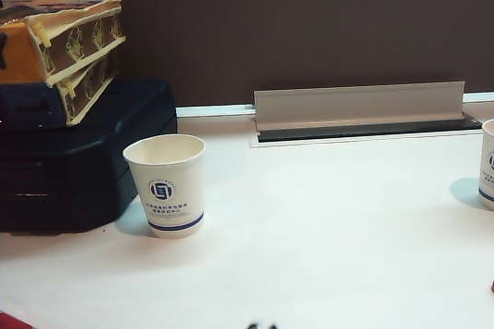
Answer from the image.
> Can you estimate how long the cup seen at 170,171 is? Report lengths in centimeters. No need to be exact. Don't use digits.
ten centimetres
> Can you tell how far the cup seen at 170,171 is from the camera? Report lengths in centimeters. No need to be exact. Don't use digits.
thirty-seven centimetres
